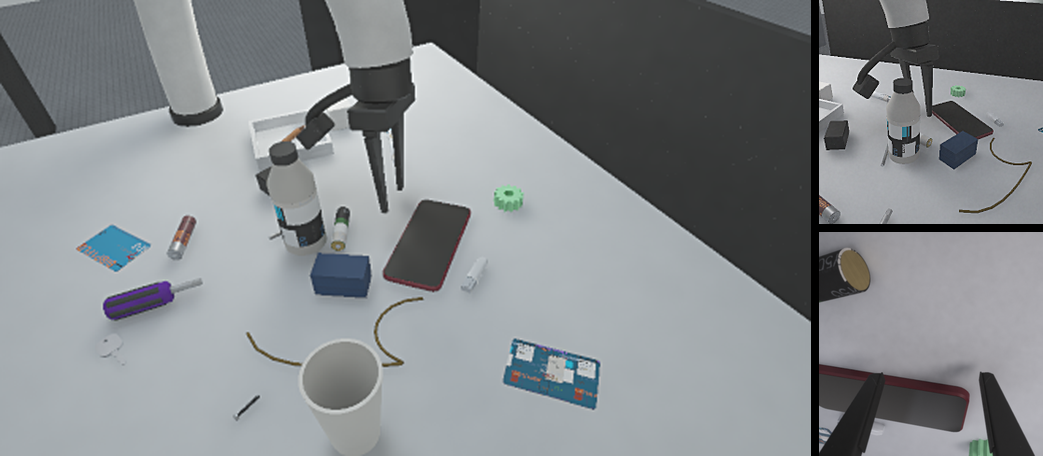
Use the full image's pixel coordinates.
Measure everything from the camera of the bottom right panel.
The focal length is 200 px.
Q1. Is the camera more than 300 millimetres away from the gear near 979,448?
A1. No.

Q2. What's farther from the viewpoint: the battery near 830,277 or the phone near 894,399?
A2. It would be the phone.

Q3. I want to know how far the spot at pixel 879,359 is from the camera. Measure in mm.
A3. 147 millimetres.

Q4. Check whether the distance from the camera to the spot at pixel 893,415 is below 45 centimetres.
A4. Yes.

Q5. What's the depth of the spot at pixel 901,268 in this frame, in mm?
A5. Its depth is about 93 millimetres.

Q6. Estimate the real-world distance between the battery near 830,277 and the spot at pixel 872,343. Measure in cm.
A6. Around 5.9 centimetres, point to point.

